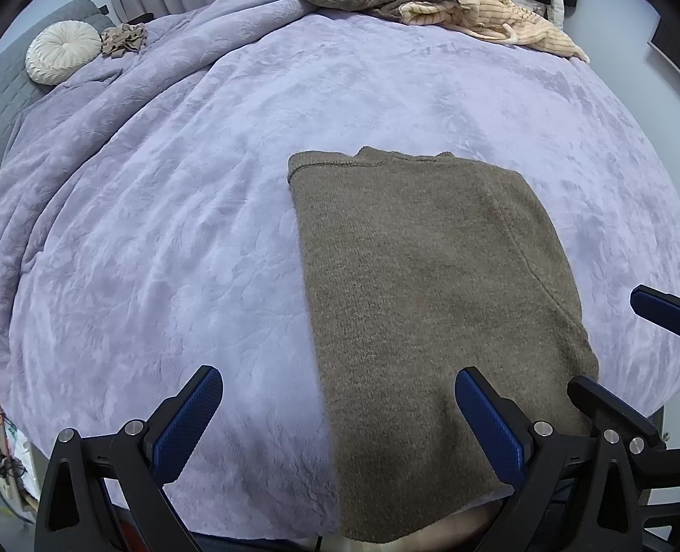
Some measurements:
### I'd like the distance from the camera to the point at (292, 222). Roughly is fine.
about 23 centimetres

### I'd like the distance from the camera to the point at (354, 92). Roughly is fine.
about 31 centimetres

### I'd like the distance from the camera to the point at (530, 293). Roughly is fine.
about 16 centimetres

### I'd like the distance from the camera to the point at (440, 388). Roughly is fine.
about 13 centimetres

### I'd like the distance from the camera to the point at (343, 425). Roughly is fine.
about 13 centimetres

